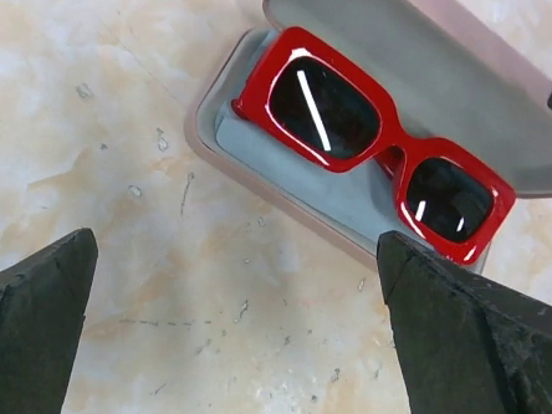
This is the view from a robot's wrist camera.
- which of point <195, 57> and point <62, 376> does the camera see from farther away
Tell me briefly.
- Looking at point <195, 57> and point <62, 376>, the one further back is point <195, 57>.
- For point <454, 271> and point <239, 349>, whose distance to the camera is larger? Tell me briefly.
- Of point <454, 271> and point <239, 349>, the one sitting further away is point <239, 349>.
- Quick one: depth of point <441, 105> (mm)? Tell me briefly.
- Point <441, 105> appears at a camera distance of 218 millimeters.
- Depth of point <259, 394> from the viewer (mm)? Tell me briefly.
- In camera coordinates, point <259, 394> has a depth of 210 millimeters.
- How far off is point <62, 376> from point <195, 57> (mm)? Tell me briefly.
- The real-world distance between point <195, 57> and point <62, 376> is approximately 151 millimeters.
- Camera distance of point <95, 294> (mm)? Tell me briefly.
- In this image, the depth of point <95, 294> is roughly 188 millimeters.
